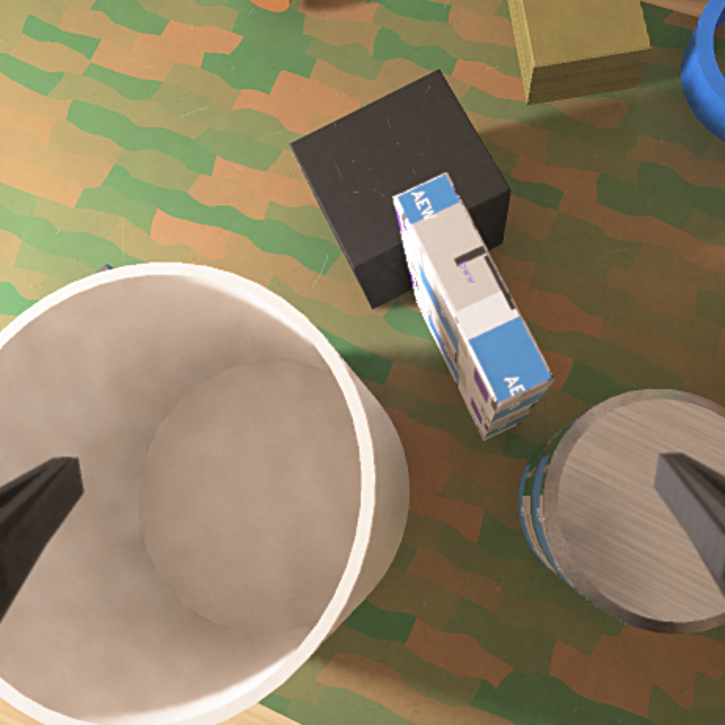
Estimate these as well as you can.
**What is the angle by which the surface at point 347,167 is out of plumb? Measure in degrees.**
90

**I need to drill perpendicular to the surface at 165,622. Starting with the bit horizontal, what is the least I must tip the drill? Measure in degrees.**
0

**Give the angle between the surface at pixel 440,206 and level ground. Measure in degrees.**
0

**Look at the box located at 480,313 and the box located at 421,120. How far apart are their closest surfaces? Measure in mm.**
8

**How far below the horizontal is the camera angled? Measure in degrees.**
76

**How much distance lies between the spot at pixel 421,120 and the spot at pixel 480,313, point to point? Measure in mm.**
122

